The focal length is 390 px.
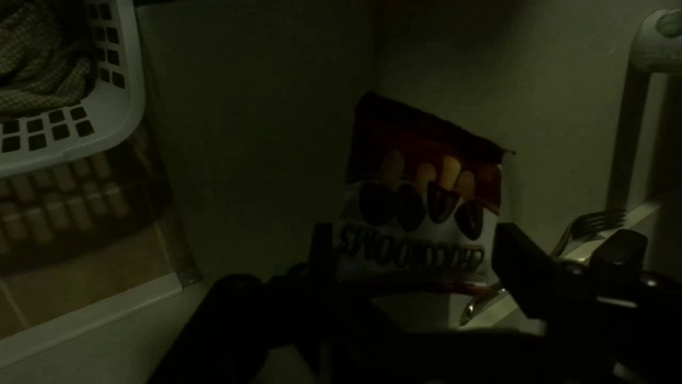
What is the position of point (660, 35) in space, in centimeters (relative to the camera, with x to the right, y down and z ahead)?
(21.4, -10.7, 26.4)

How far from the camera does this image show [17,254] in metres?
0.795

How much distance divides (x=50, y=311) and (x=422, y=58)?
3.350 feet

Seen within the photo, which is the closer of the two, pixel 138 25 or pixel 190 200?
pixel 138 25

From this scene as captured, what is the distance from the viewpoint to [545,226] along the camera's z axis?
30.2cm

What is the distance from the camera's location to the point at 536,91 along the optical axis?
0.232m

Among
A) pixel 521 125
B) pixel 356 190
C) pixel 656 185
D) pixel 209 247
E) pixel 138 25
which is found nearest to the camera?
pixel 356 190

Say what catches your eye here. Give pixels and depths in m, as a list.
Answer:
- packet [426,214]: 0.173 m
- shiny metal fork [591,223]: 0.345 m

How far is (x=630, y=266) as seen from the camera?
1.089ft

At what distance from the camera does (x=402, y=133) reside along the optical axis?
162 millimetres

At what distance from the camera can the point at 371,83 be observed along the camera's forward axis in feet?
0.554

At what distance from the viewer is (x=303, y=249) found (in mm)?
291

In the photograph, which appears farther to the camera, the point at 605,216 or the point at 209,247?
the point at 209,247

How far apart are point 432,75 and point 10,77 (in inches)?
29.42

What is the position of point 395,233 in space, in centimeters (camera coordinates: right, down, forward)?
(2.2, 1.7, 16.8)

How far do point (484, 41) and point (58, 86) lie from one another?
2.437 feet

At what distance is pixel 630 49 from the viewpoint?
278mm

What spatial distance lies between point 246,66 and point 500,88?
17.3cm
